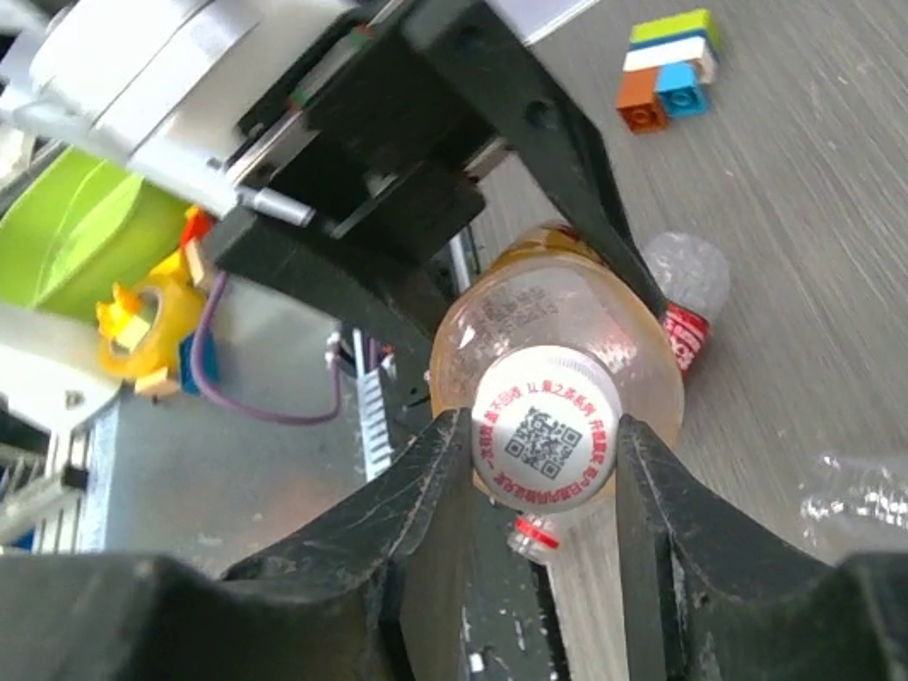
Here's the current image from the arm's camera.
How far does the hand need to go straight ahead to be even with the red label @ (693,334)?
Answer: 21.9 centimeters
Depth estimate for the white cap @ (548,401), please.
Answer: 13.6 centimeters
Is the red label @ (693,334) on the left or right of the gripper as seen in the photo?
Answer: right
Looking at the image, how far left or right of the fingertips is the white cap @ (548,401)?
Answer: 0.1 centimeters right
